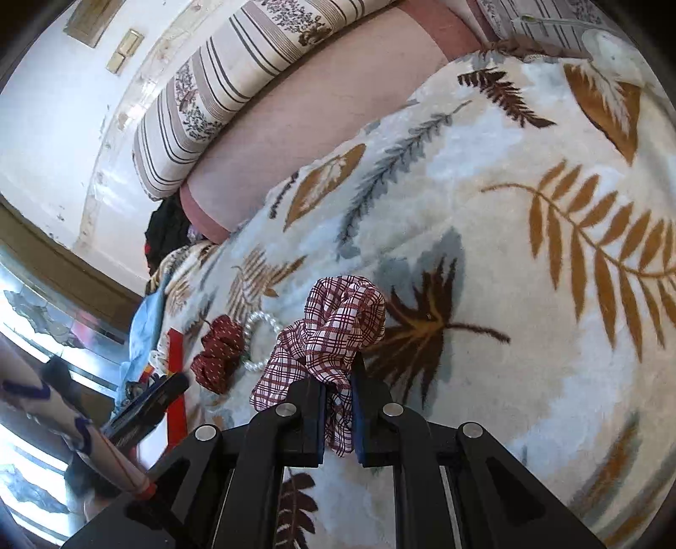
I'm trying to figure out how much farther back pixel (235, 111) is than pixel (386, 273). Any idea (mm)? Answer in a sentence.

Along the optical axis, pixel (235, 111) is offset behind pixel (386, 273) by 184 millimetres.

Looking at this photo, is pixel (234, 414) farther from the camera than pixel (148, 347)? (Y/N)

N.

quick q: pixel (271, 264) farther from cam than pixel (440, 238)? (Y/N)

Y.

